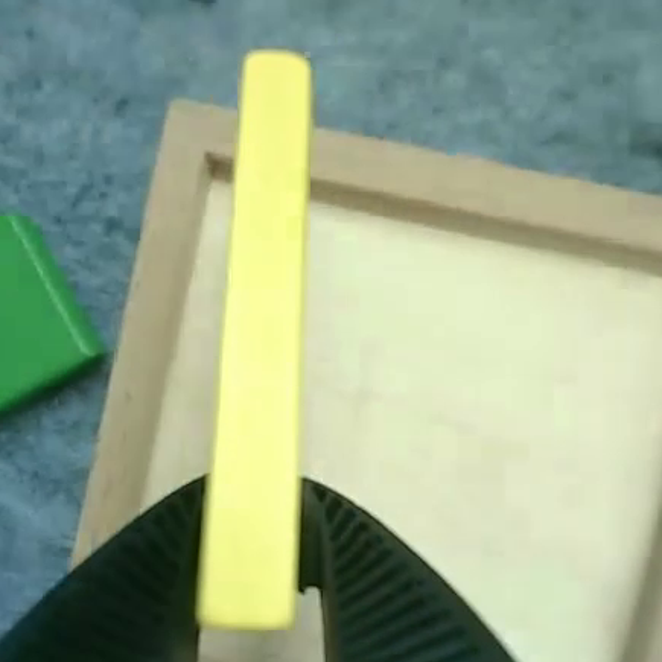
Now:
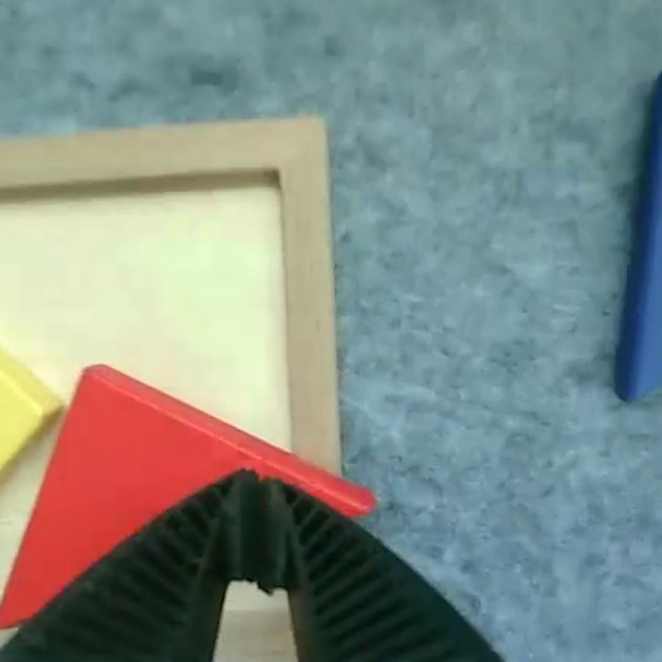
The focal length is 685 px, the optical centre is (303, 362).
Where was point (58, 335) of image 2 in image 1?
[397, 368]
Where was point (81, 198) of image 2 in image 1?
[477, 233]
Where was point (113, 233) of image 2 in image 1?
[497, 278]
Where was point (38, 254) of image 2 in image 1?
[406, 278]
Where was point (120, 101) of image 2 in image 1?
[546, 146]
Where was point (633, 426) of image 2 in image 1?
out of view
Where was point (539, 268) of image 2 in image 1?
out of view
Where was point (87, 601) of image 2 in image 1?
on the gripper
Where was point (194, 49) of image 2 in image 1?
[643, 116]
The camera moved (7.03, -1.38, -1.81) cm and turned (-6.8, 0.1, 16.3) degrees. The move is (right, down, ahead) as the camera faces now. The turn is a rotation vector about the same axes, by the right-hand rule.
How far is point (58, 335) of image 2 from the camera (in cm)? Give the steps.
Match in image 1: (397, 368)
Lens distortion: small
With the camera's turn undone = (397, 368) rotated by (6.8, -0.1, -16.3) degrees = (383, 261)
Disparity in x = 383 - 58 = 325 px
Pixels from centre = 383 - 303 = 80 px
Depth = (focal length * move right - pixels from centre * move ahead) / disparity = (685 * 7.03 - 80 * (-1.81)) / 325 = (4815.55 - (-144.8)) / 325 = 4960.35 / 325 = 15.3 cm
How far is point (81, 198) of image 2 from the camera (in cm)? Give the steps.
Match in image 1: (477, 233)
Lens distortion: small
With the camera's turn undone = (477, 233) rotated by (6.8, -0.1, -16.3) degrees = (425, 102)
Disparity in x = 425 - 81 = 344 px
Pixels from centre = 425 - 303 = 122 px
Depth = (focal length * move right - pixels from centre * move ahead) / disparity = (685 * 7.03 - 122 * (-1.81)) / 344 = (4815.55 - (-220.82)) / 344 = 5036.37 / 344 = 14.6 cm
